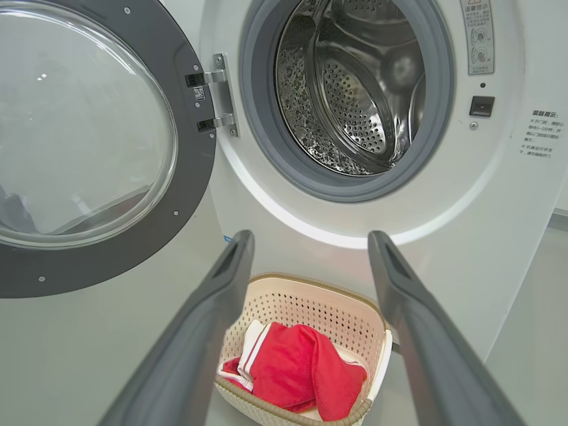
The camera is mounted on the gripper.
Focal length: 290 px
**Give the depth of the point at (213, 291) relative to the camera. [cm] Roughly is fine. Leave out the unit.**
8

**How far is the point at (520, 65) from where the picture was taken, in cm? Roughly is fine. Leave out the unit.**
27

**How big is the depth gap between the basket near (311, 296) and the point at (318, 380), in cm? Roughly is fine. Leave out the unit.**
12

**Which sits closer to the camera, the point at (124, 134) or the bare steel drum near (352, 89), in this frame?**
point at (124, 134)

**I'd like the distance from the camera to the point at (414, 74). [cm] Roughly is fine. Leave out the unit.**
64

